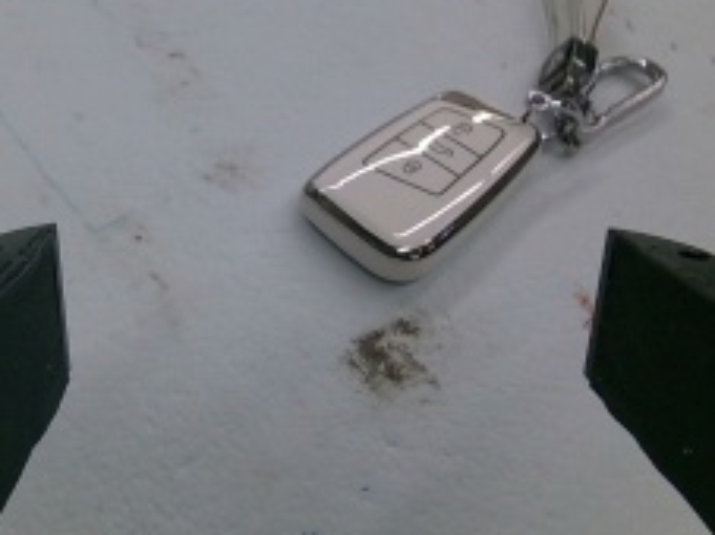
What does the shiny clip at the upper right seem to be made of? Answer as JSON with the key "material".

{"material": "metal"}

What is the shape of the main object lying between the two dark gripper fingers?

A rounded rectangle

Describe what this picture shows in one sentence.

A shiny silver car key fob with a clip attached lies on a smudged, pale surface, with two dark gripper fingers at the sides of the view.

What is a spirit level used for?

It is used to check whether a surface is perfectly horizontal or vertical.

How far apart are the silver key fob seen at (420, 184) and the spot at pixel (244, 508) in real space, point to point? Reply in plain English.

The distance of the silver key fob seen at (420, 184) from the spot at pixel (244, 508) is about 9.5cm.

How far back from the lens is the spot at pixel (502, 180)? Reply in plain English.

The depth of the spot at pixel (502, 180) is 19.5cm.

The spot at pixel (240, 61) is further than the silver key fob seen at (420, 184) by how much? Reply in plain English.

The distance from the camera to the spot at pixel (240, 61) minus the distance to the silver key fob seen at (420, 184) comes out to 3.9cm.

